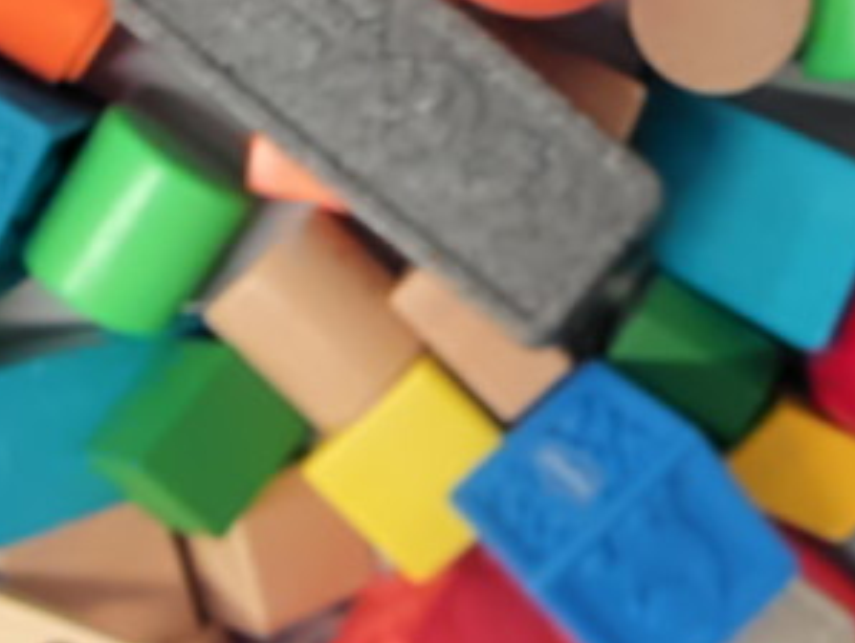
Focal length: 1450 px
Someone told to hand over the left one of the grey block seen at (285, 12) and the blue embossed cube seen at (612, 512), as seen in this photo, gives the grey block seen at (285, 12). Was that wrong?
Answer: no
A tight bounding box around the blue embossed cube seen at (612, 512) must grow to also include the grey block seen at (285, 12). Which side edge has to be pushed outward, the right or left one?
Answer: left
